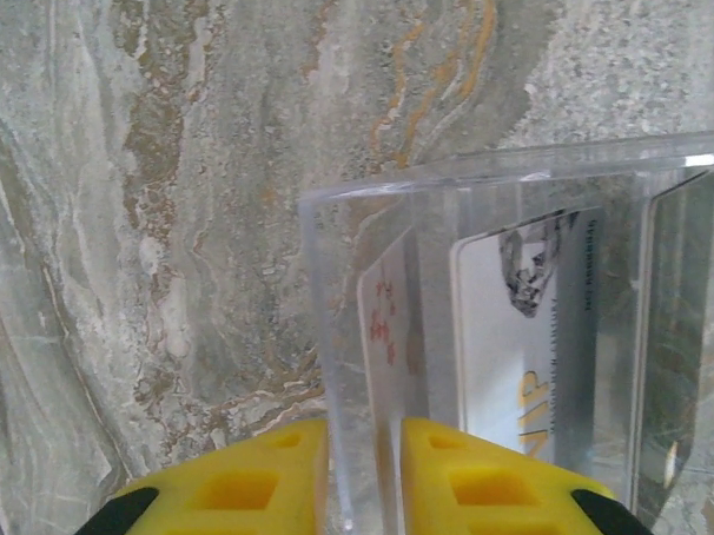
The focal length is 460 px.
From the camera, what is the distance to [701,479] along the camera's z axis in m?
0.148

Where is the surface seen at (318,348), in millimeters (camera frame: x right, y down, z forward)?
(-15, 32, 184)

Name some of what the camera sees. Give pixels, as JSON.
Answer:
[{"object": "clear tray", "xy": [504, 171]}]

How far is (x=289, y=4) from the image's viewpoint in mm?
151

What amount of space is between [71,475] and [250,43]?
262 millimetres

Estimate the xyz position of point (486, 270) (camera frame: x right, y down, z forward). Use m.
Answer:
(0.027, 0.001, 0.096)

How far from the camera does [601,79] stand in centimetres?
12.8

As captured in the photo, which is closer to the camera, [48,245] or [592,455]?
[592,455]

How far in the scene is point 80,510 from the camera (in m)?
0.274

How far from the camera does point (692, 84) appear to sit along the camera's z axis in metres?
0.122

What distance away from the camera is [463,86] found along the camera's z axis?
141 millimetres

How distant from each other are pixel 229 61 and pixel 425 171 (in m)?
0.081

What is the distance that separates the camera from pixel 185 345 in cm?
20.8

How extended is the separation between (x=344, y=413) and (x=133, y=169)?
0.133m

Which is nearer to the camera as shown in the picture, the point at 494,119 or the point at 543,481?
the point at 543,481

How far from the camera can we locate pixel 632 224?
0.126m

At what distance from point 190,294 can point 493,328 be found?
14.1 cm

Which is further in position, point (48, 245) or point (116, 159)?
point (48, 245)
